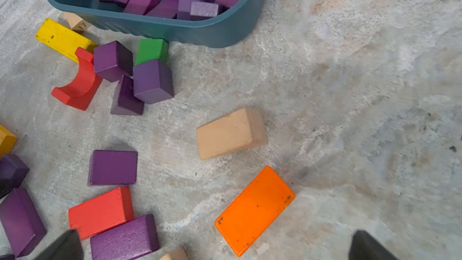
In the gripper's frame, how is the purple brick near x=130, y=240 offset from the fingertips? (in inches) left 3.4 inches / down 5.6 inches / forward 4.2 inches
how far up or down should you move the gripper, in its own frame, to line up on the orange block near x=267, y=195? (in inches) down 3.2 inches
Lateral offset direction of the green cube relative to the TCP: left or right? left
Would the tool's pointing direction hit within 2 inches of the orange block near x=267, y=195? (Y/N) N
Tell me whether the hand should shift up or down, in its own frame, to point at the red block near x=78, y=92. down
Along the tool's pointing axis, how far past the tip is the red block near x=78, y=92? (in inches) about 8.6 inches
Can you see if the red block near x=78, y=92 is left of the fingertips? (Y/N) Y
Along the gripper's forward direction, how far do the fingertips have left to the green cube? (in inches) about 9.0 inches
